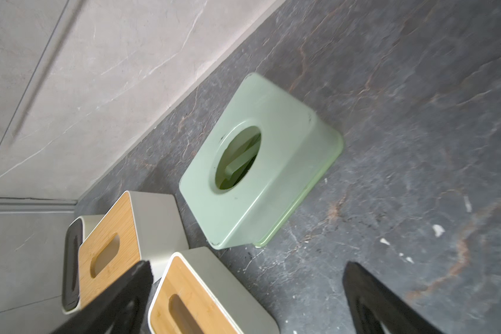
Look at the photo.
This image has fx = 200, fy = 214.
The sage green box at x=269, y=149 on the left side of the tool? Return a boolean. false
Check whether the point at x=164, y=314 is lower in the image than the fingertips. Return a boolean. true
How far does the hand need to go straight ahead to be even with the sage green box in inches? about 4.8 inches
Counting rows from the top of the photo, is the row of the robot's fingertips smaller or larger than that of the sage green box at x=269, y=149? larger
